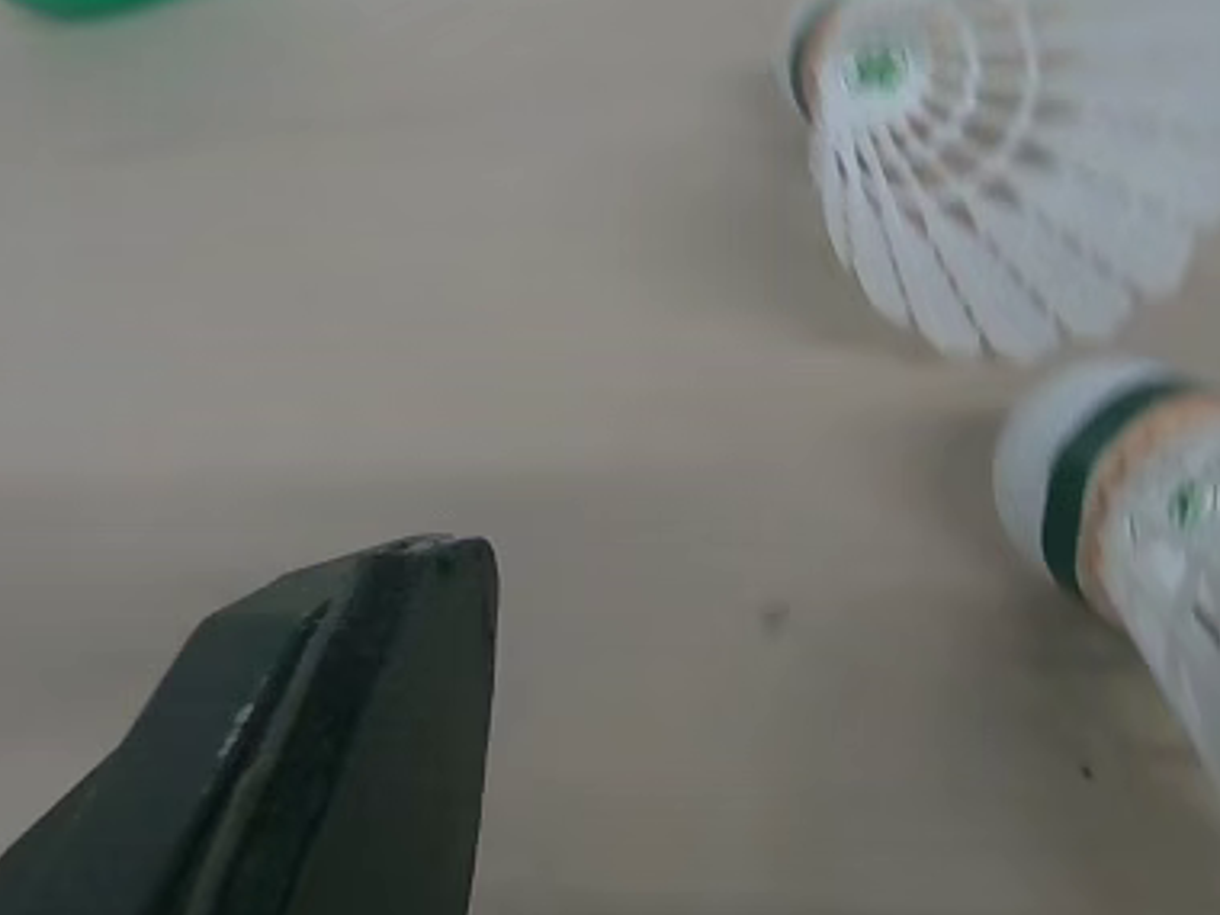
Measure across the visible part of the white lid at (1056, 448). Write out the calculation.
True size: about 2.1 cm
Edges: (1004, 526), (1115, 361)
Size in pixels = sqrt((1115 - 1004)^2 + (526 - 361)^2) = 199 px
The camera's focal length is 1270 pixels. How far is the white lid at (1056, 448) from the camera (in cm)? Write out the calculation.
Distance = focal length * true size / size in pixels = 1270 * 2.1 / 199 = 13.4 cm
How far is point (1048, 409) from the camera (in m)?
0.134
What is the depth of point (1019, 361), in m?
0.160
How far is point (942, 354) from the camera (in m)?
0.163
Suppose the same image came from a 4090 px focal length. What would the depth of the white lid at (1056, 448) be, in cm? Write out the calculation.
Distance = focal length * true size / size in pixels = 4090 * 2.1 / 199 = 43.2 cm
